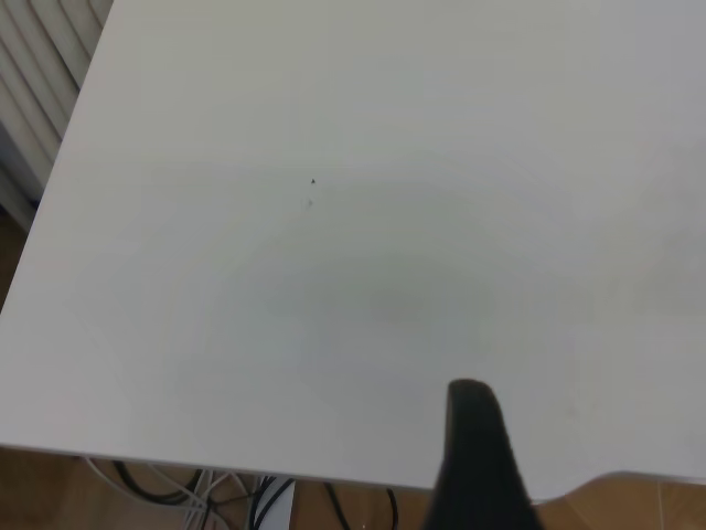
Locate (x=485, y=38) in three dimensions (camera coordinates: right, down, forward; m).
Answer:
(0.115, -0.217, 0.626)

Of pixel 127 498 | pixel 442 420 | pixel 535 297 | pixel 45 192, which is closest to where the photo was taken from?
pixel 442 420

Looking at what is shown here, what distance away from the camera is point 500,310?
1.646 feet

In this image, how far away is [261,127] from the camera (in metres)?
0.584

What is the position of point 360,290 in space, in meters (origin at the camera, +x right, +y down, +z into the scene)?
(0.000, 0.014, 0.510)

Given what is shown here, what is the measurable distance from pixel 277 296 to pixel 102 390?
0.139m

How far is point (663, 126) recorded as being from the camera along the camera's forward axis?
1.894 feet

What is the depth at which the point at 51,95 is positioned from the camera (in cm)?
94.1

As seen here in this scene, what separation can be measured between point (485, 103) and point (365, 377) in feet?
0.889

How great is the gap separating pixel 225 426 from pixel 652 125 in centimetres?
42.6

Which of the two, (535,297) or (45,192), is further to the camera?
(45,192)

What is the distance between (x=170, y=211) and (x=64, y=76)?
50.4cm

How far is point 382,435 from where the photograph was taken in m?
0.461

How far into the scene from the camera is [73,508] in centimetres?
128.4

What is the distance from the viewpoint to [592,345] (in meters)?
0.489

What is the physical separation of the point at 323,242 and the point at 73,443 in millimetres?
227

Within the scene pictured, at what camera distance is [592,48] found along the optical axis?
2.030 ft

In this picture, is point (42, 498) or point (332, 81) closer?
point (332, 81)

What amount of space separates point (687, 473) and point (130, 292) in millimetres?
411

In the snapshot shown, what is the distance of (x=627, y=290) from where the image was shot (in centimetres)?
50.8

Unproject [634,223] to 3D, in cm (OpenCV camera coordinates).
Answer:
(21.5, -3.9, 53.4)

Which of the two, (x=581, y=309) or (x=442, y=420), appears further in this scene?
(x=581, y=309)

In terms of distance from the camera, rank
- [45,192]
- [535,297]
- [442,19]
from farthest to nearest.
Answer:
[442,19] > [45,192] > [535,297]
